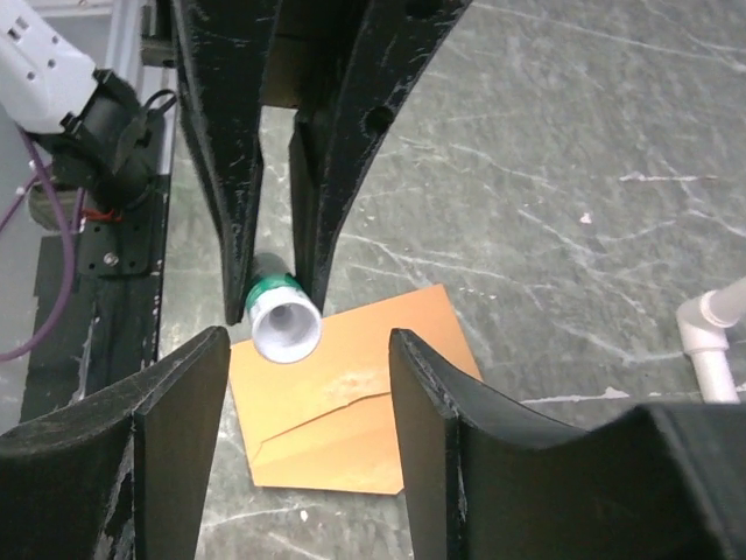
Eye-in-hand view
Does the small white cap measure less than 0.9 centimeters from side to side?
Nope
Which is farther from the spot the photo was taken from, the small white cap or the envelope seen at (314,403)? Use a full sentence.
Of the small white cap and the envelope seen at (314,403), the camera is farther from the envelope.
